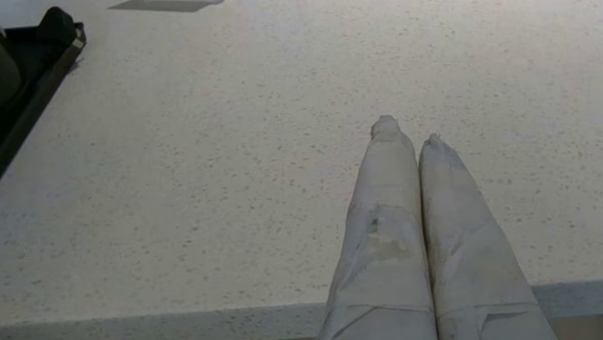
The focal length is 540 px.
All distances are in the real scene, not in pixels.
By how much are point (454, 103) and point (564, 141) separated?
0.09 m

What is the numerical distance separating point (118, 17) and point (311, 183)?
36.0 cm

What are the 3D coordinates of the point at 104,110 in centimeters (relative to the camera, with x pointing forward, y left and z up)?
(48.8, 16.6, 4.9)

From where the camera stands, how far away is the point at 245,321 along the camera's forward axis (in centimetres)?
32.1

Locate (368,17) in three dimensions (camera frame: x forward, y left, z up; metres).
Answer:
(0.556, -0.070, 0.156)

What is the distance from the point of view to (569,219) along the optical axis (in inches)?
12.89

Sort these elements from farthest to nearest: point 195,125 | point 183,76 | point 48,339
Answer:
point 183,76, point 195,125, point 48,339

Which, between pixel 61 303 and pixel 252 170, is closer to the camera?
pixel 61 303

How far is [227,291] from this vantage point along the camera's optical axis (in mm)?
326

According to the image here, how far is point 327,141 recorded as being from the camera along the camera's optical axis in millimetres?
416

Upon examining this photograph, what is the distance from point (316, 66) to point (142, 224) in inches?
8.43

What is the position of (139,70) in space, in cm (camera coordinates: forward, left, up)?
(53.3, 14.9, 9.2)

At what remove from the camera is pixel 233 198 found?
384 mm

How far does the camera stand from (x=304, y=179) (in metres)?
0.39

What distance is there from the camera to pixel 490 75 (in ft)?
1.49

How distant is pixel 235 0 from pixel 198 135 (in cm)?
24.1

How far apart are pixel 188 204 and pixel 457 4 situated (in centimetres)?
35.3

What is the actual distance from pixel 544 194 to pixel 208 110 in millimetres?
277

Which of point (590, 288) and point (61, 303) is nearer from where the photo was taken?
point (590, 288)

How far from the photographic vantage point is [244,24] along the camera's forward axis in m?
0.58

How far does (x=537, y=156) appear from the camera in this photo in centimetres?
37.2

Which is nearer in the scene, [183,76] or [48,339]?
[48,339]

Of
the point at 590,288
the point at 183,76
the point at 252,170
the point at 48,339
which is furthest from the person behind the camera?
the point at 183,76
